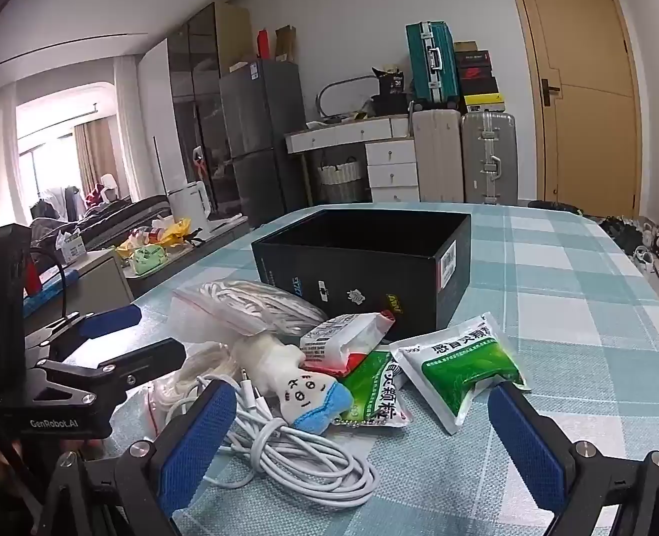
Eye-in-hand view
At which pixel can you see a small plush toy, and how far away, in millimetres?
308,392, 155 mm

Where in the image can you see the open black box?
363,257

